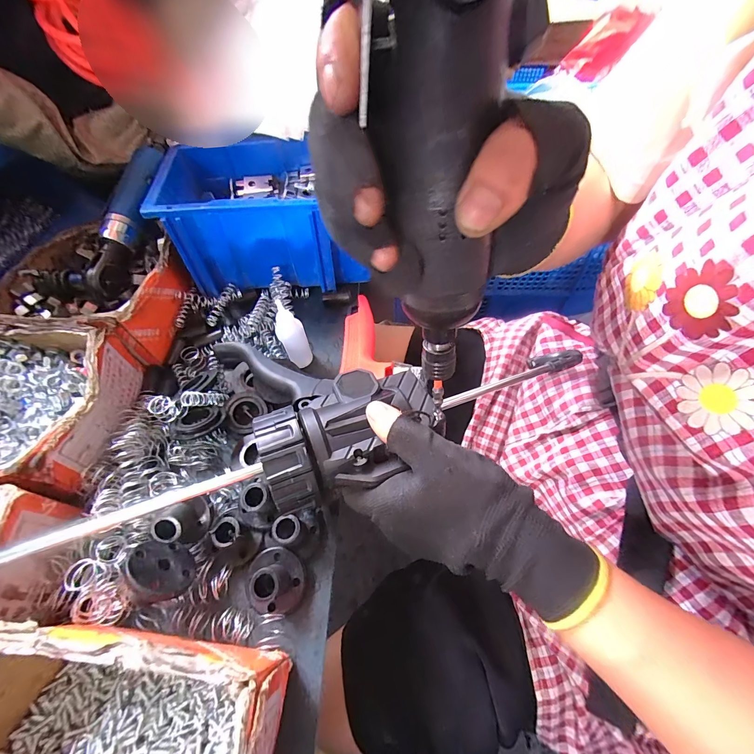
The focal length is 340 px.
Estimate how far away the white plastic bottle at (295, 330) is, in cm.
32.8
